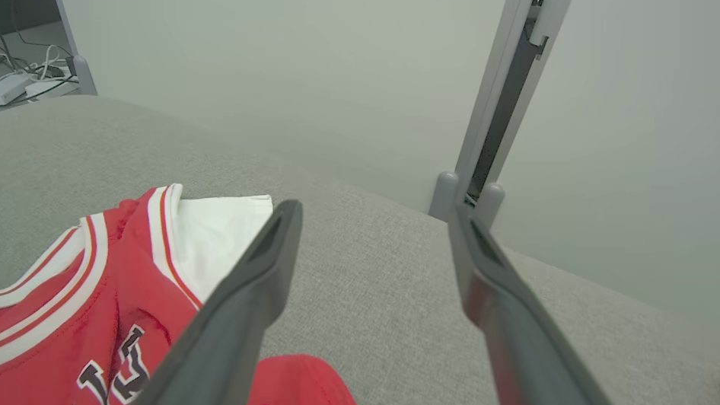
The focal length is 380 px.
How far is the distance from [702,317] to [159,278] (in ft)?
2.740

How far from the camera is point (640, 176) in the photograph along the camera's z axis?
0.546 m

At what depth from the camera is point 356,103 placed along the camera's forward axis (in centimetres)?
69.6

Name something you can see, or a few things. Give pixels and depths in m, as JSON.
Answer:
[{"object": "garment", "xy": [46, 326], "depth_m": 0.237}, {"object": "floor", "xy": [1, 66], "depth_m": 1.548}]

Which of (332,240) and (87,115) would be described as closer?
(332,240)

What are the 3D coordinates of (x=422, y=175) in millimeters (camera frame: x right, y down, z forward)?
(122, -53, 716)

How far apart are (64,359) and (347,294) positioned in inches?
7.03

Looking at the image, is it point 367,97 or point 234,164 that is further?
point 367,97

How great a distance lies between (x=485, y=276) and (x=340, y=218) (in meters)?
0.296

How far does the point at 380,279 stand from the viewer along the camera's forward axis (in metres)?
0.312

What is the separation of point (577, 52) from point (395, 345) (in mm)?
485

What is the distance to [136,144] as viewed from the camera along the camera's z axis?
44.4 centimetres

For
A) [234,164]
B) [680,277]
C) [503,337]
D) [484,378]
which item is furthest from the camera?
[680,277]

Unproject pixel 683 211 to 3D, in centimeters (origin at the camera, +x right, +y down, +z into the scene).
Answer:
(50.3, 1.4, 54.2)

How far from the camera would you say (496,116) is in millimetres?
614

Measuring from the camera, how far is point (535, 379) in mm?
62

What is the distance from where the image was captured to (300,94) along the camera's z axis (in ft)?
2.432

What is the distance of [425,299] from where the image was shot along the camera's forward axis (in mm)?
301
